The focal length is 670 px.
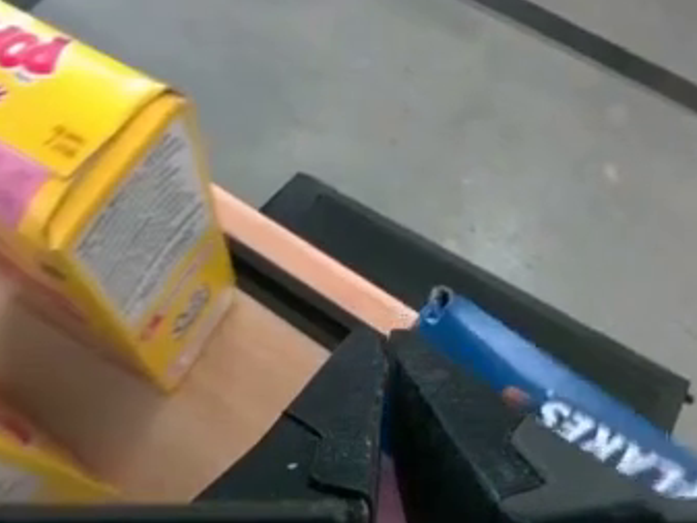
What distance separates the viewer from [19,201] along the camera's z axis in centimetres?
12.1

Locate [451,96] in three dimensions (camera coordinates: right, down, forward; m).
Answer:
(0.215, -0.346, 1.406)

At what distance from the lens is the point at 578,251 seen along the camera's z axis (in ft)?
4.17

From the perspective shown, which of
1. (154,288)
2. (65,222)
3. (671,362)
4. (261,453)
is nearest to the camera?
(261,453)

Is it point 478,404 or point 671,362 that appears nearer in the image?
point 478,404

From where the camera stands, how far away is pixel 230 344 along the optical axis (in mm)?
237

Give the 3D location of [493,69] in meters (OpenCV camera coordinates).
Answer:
(0.309, -0.412, 1.441)

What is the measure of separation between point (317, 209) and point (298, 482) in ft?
2.14

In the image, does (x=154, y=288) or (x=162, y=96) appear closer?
(x=162, y=96)

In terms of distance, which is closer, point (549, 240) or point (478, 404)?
point (478, 404)

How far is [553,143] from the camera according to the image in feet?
4.49

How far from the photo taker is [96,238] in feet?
0.43

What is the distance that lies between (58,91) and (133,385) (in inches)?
5.00

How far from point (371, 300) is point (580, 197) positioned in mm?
1136

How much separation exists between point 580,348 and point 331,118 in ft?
2.80

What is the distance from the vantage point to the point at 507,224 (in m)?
1.29

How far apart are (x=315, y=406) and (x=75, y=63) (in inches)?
3.64

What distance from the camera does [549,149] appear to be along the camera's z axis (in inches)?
53.60

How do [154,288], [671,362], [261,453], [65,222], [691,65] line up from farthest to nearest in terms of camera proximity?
[691,65]
[671,362]
[154,288]
[65,222]
[261,453]

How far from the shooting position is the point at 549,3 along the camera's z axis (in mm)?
1532

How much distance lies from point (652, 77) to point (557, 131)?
0.904 ft

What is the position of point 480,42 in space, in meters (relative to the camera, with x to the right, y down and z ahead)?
(0.289, -0.480, 1.470)

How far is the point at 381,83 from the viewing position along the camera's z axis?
141.0cm
